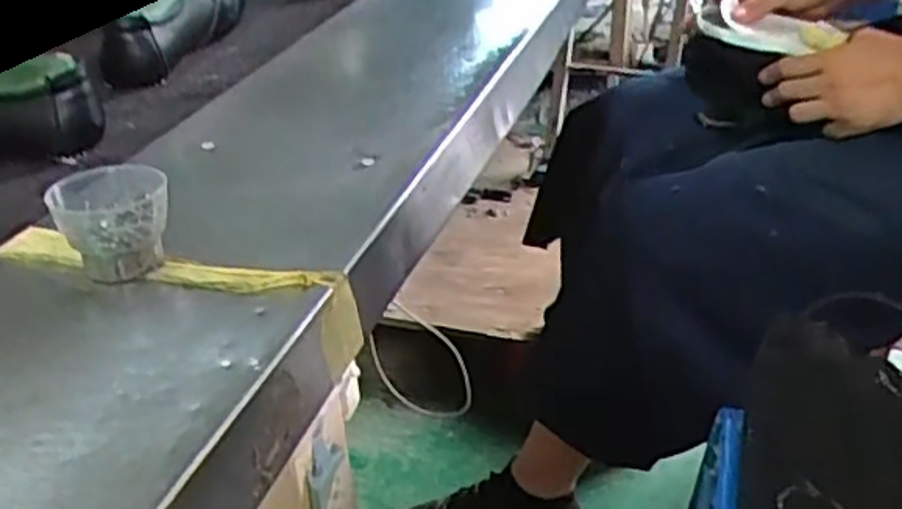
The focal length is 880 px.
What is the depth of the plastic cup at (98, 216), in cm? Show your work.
Edge pixels: (43, 201), (168, 201)
True size ≈ 7.2 cm
Size in the image = 168 - 43 = 125 px
Distance from the camera = focal length × true size / size in the image = 880 × 7.2 / 125 = 50.7 cm
